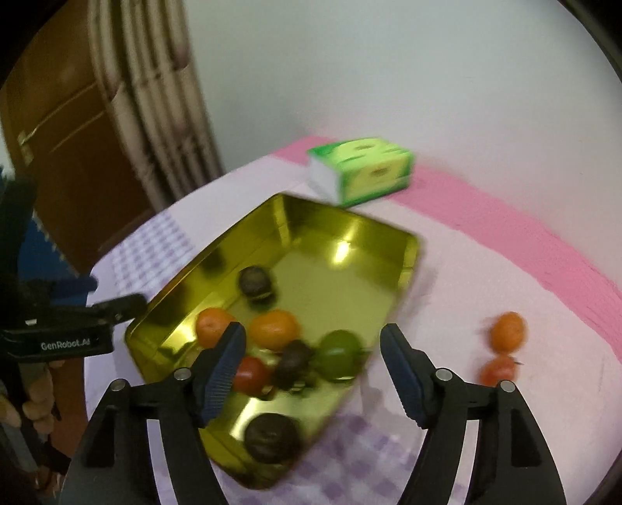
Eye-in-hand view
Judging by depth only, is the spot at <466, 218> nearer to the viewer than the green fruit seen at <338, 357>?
No.
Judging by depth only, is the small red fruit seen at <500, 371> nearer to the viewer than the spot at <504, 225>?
Yes.
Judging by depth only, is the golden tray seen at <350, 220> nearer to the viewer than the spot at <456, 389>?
No.
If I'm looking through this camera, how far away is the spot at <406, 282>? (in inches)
6.7 in.
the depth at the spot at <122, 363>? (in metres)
0.185 m.
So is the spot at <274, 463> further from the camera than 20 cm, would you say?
No.
